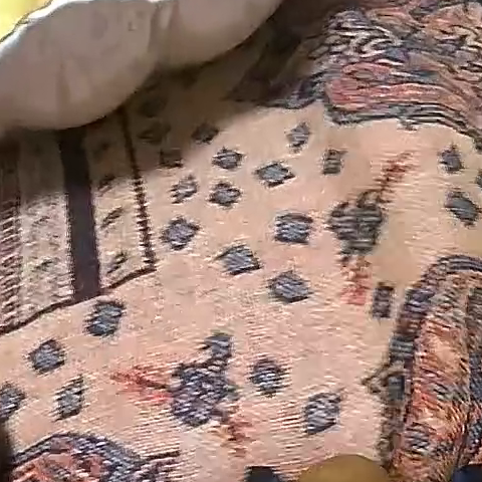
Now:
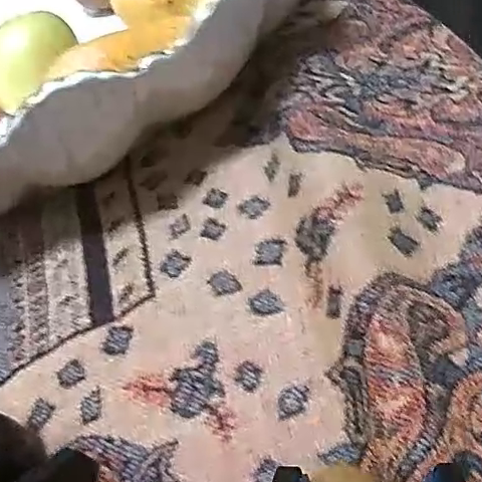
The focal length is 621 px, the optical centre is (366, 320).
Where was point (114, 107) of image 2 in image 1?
[125, 38]
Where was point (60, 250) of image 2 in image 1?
[40, 204]
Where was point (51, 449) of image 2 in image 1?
[19, 447]
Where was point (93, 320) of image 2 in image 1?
[77, 292]
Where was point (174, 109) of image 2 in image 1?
[187, 52]
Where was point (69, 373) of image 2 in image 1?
[45, 354]
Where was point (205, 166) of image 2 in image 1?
[216, 121]
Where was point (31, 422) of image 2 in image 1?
out of view
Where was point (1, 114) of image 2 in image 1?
out of view
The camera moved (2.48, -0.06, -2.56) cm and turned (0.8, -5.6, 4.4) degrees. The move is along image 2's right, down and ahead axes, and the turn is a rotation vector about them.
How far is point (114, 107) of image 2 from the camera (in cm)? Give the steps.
Same point in image 1: (125, 38)
Lens distortion: too large to triangulate
Estimated depth: about 16.3 cm
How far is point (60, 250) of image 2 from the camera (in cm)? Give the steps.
Same point in image 1: (40, 204)
Lens distortion: too large to triangulate
Estimated depth: about 20.2 cm
